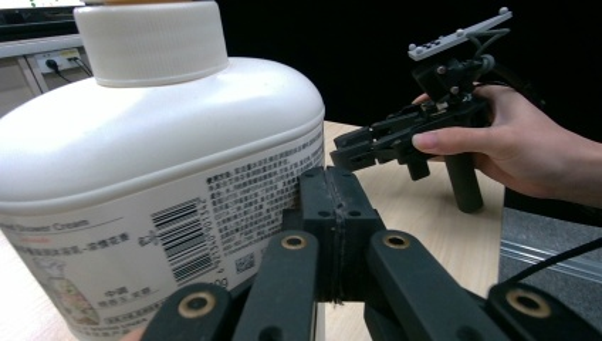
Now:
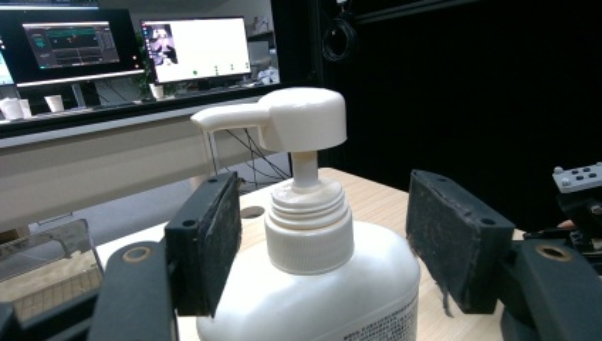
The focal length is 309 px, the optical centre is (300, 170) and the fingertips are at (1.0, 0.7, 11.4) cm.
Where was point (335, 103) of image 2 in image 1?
out of view
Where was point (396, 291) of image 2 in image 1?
[286, 120]
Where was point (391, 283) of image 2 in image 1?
[277, 108]
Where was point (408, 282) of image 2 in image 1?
[303, 111]
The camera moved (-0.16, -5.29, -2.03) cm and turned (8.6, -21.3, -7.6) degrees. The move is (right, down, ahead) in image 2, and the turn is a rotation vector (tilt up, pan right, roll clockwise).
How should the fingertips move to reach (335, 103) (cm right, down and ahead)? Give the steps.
Match in image 1: out of view, so can't triangulate
Estimated depth ≈ 10.7 cm
Right of the camera = (x − centre x) × depth / focal length = (335 − 300) × 10.7 / 309 = 1.2 cm
Down from the camera = (y − centre y) × depth / focal length = (103 − 170) × 10.7 / 309 = -2.3 cm
Offset = (right, down, depth) − fingertips = (1.2, -2.3, 10.7) − (1.0, 0.7, 11.4) = (0.2, -3.0, -0.7) cm
Would the fingertips close on that exact spot? no
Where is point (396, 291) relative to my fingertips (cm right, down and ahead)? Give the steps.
Match in image 1: (286, 120)
Lens distortion: small
With the camera's turn undone = (286, 120) rotated by (-8.6, 21.3, 7.6) degrees = (408, 172)
Parallax in y = 172 − 291 = -119 px
Pixels from centre = 172 − 170 = 2 px
Depth = (focal length × move down − pixels from centre × move ahead) / parallax = (309 × (-5.29) − 2 × (-2.03)) / (-119) = (-1634.61 − (-4.06)) / (-119) = -1630.55 / (-119) = 13.7 cm
Right of the camera = (x − centre x) × depth / focal length = (396 − 300) × 13.7 / 309 = 4.3 cm
Down from the camera = (y − centre y) × depth / focal length = (291 − 170) × 13.7 / 309 = 5.4 cm
Offset = (right, down, depth) − fingertips = (4.3, 5.4, 13.7) − (1.0, 0.7, 11.4) = (3.3, 4.7, 2.3) cm
Would the fingertips close on that exact spot? no
